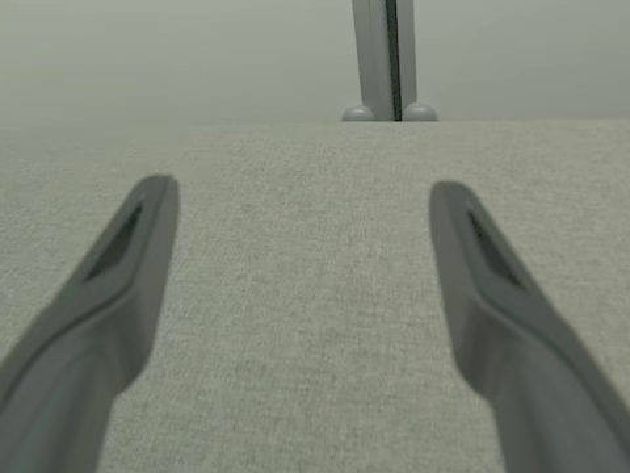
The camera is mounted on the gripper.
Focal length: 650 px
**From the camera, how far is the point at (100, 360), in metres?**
0.077 metres

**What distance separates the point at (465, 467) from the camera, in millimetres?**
213 millimetres

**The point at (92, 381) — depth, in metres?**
0.075 metres

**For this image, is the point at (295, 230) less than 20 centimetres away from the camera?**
no

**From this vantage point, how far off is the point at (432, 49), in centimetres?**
68.0 centimetres

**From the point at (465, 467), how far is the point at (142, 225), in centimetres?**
15.9 centimetres

